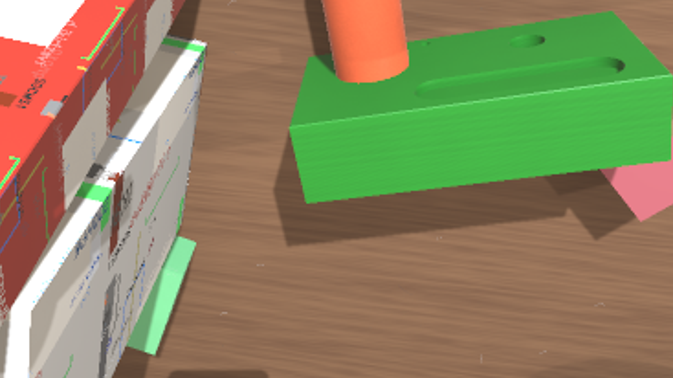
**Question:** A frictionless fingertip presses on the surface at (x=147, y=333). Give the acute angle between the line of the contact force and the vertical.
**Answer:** 0 degrees

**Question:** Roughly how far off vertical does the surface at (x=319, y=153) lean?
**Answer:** 90 degrees

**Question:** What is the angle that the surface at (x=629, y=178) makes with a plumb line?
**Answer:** 90 degrees

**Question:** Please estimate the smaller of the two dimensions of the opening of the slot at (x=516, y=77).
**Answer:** 0.8 in

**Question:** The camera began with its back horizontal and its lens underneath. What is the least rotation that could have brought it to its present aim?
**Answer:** 31 degrees

